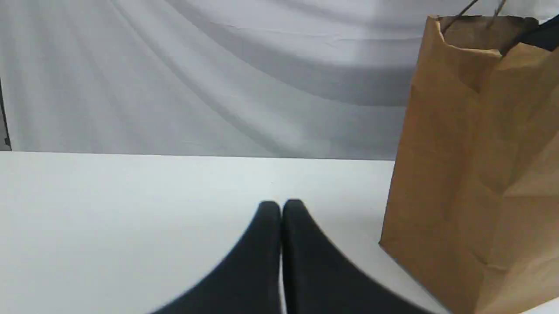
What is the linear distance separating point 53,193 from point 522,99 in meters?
0.552

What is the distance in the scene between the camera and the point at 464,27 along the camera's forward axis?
454 millimetres

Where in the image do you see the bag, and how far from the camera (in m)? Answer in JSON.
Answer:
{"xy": [475, 175], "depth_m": 0.325}

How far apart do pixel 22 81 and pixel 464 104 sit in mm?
1191

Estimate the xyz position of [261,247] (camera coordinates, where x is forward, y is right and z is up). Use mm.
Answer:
(87, -3, -25)

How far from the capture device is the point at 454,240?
35.5 centimetres

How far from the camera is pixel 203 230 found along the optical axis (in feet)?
1.558

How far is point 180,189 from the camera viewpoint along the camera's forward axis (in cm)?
56.2

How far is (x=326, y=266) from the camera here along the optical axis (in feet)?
0.259

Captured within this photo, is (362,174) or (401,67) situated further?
(401,67)

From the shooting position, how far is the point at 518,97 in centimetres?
28.6

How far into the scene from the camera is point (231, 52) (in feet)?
3.875

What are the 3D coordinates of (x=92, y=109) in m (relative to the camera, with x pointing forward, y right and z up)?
(1.163, -0.536, 0.073)

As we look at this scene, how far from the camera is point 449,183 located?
35.3 cm

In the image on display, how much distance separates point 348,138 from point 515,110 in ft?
3.378

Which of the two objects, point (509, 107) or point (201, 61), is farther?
point (201, 61)

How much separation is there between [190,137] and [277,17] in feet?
1.481

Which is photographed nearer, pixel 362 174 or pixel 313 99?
pixel 362 174
